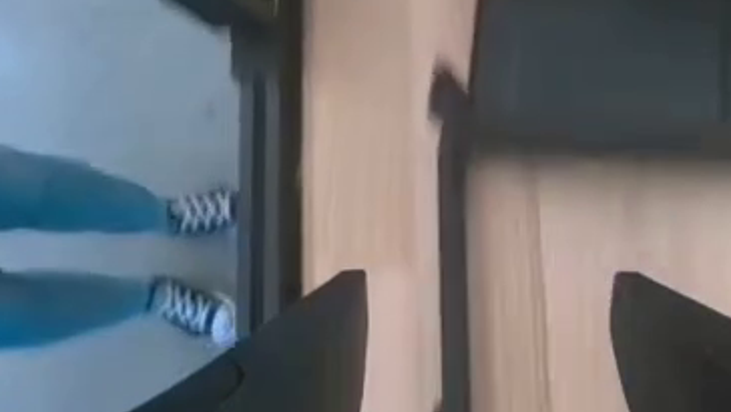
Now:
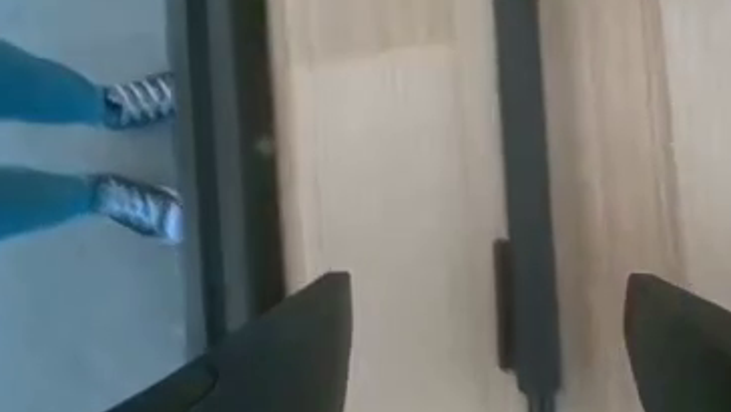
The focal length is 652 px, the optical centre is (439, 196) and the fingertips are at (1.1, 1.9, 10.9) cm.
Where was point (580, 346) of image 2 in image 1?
out of view
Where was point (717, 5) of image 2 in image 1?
[577, 264]
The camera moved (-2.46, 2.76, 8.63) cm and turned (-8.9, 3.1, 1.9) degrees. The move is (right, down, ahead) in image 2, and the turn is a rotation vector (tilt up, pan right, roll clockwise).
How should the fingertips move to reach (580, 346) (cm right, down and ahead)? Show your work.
Same point in image 1: out of view, so can't triangulate
Estimated depth ~ 14.3 cm
Right of the camera = (x - centre x) * depth / focal length = (580 - 439) * 14.3 / 652 = 3.1 cm
Down from the camera = (y - centre y) * depth / focal length = (346 - 196) * 14.3 / 652 = 3.3 cm
Offset = (right, down, depth) - fingertips = (3.1, 3.3, 14.3) - (1.1, 1.9, 10.9) = (2.0, 1.4, 3.4) cm
If I closed now, would that point be between the fingertips? no
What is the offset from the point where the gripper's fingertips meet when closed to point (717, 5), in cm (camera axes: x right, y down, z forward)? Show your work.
Same point in image 1: (577, 264)
Lens distortion: small
Without the rotation = (577, 264) rotated by (8.9, -3.1, -1.9) degrees = (541, 158)
Disparity in x = 541 - 717 = -176 px
Pixels from centre = 541 - 439 = 102 px
Depth = (focal length * move right - pixels from centre * move ahead) / disparity = (652 * (-2.46) - 102 * 8.63) / (-176) = (-1603.92 - 880.26) / (-176) = -2484.18 / (-176) = 14.1 cm
Right of the camera = (x - centre x) * depth / focal length = (717 - 439) * 14.1 / 652 = 6.0 cm
Down from the camera = (y - centre y) * depth / focal length = (5 - 196) * 14.1 / 652 = -4.1 cm
Offset = (right, down, depth) - fingertips = (6.0, -4.1, 14.1) - (1.1, 1.9, 10.9) = (4.9, -6.0, 3.2) cm
If I closed now, would that point be between the fingertips? no
